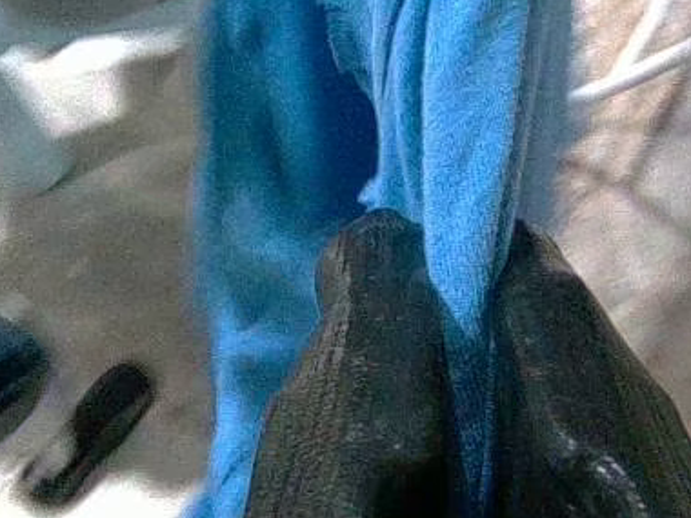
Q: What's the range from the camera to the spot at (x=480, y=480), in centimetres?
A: 7.0cm
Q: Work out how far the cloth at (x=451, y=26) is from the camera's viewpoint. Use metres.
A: 0.075m
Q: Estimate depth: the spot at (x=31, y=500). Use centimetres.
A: 83.2cm
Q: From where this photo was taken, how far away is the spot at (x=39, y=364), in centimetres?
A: 60.1cm
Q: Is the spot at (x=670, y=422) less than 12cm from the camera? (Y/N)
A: Y
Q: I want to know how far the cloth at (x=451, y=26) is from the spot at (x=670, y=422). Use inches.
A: 1.7in
